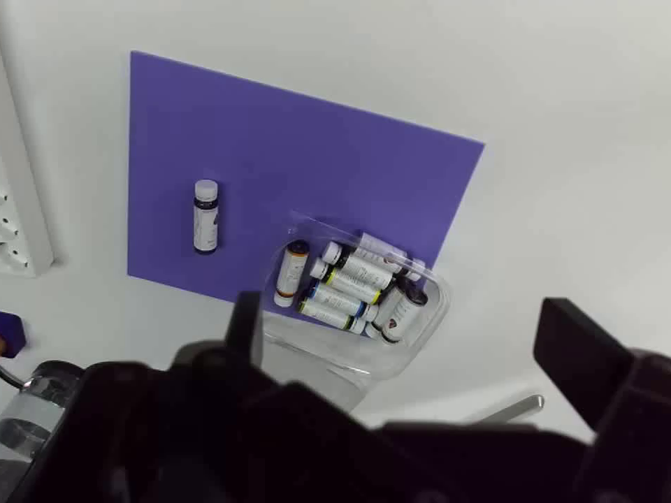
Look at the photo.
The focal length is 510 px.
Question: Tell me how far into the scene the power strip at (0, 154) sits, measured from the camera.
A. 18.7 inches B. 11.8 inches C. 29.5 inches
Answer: A

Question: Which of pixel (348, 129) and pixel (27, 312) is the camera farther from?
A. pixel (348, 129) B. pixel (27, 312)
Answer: B

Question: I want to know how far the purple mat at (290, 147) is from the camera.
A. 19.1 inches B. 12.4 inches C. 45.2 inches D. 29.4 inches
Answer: A

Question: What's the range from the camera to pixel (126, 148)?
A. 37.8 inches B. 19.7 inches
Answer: B

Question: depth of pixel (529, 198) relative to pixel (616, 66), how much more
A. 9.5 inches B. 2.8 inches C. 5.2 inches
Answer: B

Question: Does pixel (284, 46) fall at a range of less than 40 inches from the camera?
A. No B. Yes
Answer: B

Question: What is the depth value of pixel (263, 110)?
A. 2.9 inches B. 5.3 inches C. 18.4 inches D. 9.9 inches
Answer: C

